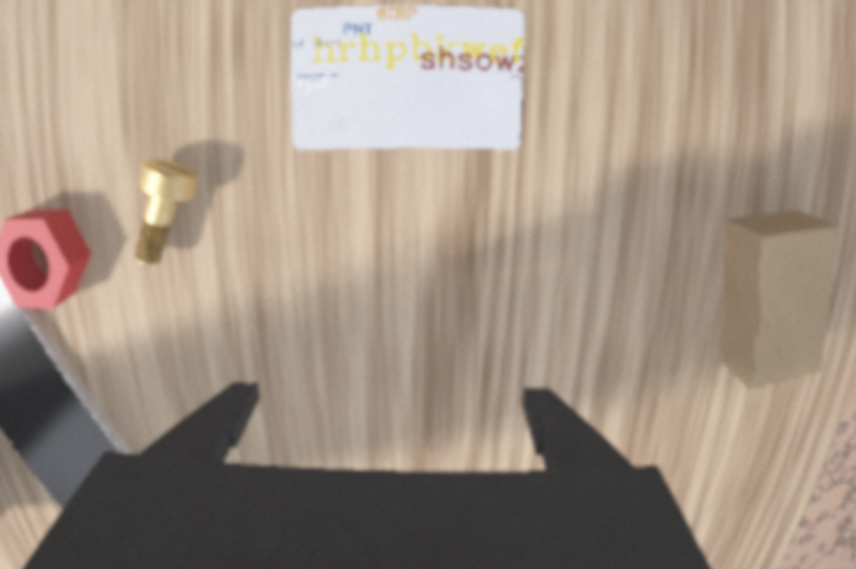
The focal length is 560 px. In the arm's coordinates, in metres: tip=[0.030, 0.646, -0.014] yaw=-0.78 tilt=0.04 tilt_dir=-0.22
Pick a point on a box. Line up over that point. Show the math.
Box: pixel (776, 297)
Spot straight below the gripper: (393, 304)
Gap right in the picture ~ 0.155 m
Gap up in the picture ~ 0.014 m
Picture right, in the arm's axes = (cos(yaw), sin(yaw)) = (cos(-0.78), sin(-0.78)) = (0.711, -0.703)
Picture up, in the arm's axes = (-sin(yaw), cos(yaw)) = (0.703, 0.711)
Move = gap right * picture right + gap up * picture up = 0.155 * (0.711, -0.703) + 0.014 * (0.703, 0.711) = (0.120, -0.099) m
Goal = tip + move = (0.030, 0.646) + (0.120, -0.099) = (0.150, 0.547) m
Distance to move = sqrt(0.120**2 + (-0.099)**2) = 0.156 m
Lined up before moving (within 0.02 m)? 0.156 >= 0.02, so no
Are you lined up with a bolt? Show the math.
Bolt: pixel (160, 204)
Spot straight below the gripper: (393, 304)
Gap right in the picture ~ -0.087 m
Gap up in the picture ~ 0.046 m
Picture right, in the arm's axes = (cos(yaw), sin(yaw)) = (cos(-0.78), sin(-0.78)) = (0.711, -0.703)
Picture up, in the arm's axes = (-sin(yaw), cos(yaw)) = (0.703, 0.711)
Move = gap right * picture right + gap up * picture up = -0.087 * (0.711, -0.703) + 0.046 * (0.703, 0.711) = (-0.030, 0.094) m
Goal = tip + move = (0.030, 0.646) + (-0.030, 0.094) = (0.000, 0.740) m
Distance to move = sqrt((-0.030)**2 + 0.094**2) = 0.099 m
Lined up (within 0.02 m)? 0.099 >= 0.02, so no
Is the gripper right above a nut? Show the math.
Nut: pixel (24, 262)
Spot straight below the gripper: (393, 304)
Gap right in the picture ~ -0.167 m
Gap up in the picture ~ 0.024 m
Picture right, in the arm's axes = (cos(yaw), sin(yaw)) = (cos(-0.78), sin(-0.78)) = (0.711, -0.703)
Picture up, in the arm's axes = (-sin(yaw), cos(yaw)) = (0.703, 0.711)
Move = gap right * picture right + gap up * picture up = -0.167 * (0.711, -0.703) + 0.024 * (0.703, 0.711) = (-0.102, 0.134) m
Goal = tip + move = (0.030, 0.646) + (-0.102, 0.134) = (-0.072, 0.780) m
Distance to move = sqrt((-0.102)**2 + 0.134**2) = 0.168 m
Lined up (within 0.02 m)? 0.168 >= 0.02, so no
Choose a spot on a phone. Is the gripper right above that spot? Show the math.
Phone: pixel (19, 375)
Spot straight below the gripper: (393, 304)
Gap right in the picture ~ -0.188 m
Gap up in the picture ~ -0.033 m
Picture right, in the arm's axes = (cos(yaw), sin(yaw)) = (cos(-0.78), sin(-0.78)) = (0.711, -0.703)
Picture up, in the arm's axes = (-sin(yaw), cos(yaw)) = (0.703, 0.711)
Move = gap right * picture right + gap up * picture up = -0.188 * (0.711, -0.703) + (-0.033) * (0.703, 0.711) = (-0.157, 0.109) m
Goal = tip + move = (0.030, 0.646) + (-0.157, 0.109) = (-0.127, 0.755) m
Distance to move = sqrt((-0.157)**2 + 0.109**2) = 0.191 m
Lined up (within 0.02 m)? 0.191 >= 0.02, so no
